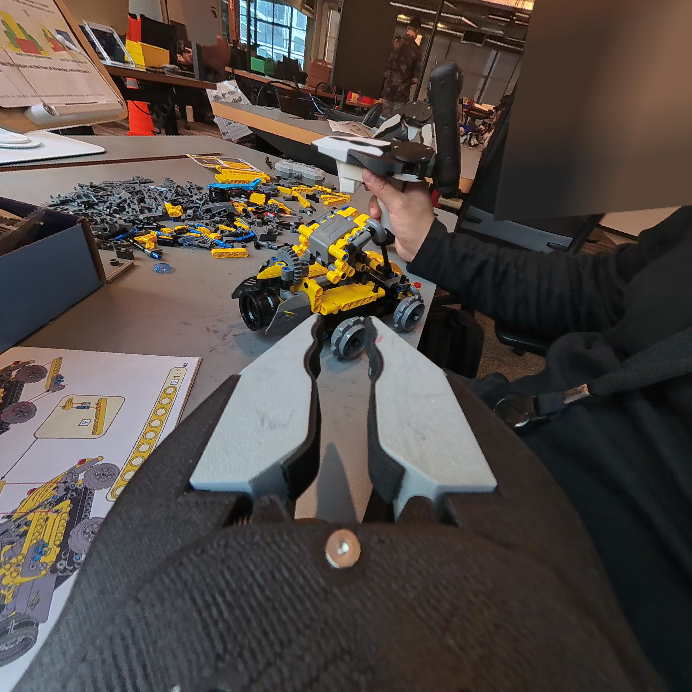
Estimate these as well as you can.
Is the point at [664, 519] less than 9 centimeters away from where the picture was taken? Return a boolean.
False

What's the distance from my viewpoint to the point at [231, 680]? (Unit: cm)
3.8 centimeters

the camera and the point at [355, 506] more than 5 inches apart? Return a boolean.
True

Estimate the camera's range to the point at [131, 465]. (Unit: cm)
14.9 centimeters

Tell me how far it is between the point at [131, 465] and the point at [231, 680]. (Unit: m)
0.148 meters

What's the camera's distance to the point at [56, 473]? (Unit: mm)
139 millimeters

